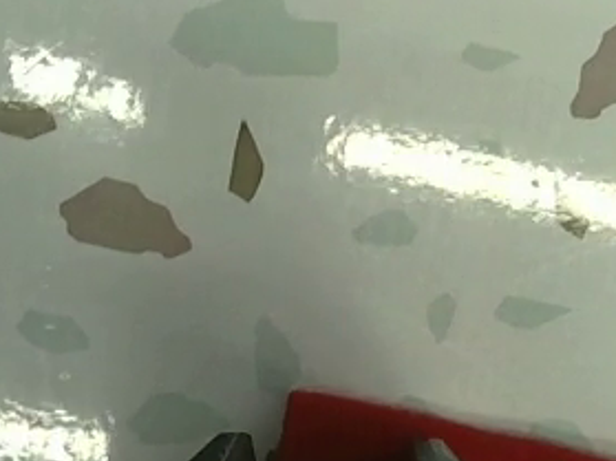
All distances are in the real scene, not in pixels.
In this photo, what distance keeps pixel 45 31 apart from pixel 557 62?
8.4 centimetres

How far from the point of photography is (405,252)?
0.493 feet

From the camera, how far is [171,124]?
0.475 feet

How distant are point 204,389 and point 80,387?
0.021m

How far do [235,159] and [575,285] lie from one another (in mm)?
65

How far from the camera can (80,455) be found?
15.1cm

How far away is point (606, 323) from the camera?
0.155m

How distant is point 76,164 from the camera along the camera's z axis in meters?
0.144

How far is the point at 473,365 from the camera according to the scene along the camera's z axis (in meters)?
0.154

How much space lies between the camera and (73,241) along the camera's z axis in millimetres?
146

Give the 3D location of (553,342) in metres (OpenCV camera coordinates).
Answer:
(0.045, 0.021, 0.155)

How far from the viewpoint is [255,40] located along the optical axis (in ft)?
0.472

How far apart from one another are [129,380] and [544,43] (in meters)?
0.092

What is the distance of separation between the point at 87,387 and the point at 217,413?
23 mm

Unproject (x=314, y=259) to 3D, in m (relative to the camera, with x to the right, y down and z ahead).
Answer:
(0.001, 0.005, 0.149)

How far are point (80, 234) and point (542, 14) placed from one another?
8.6 centimetres

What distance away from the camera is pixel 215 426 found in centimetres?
15.2

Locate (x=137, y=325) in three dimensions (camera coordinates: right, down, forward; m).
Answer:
(-0.029, 0.016, 0.148)
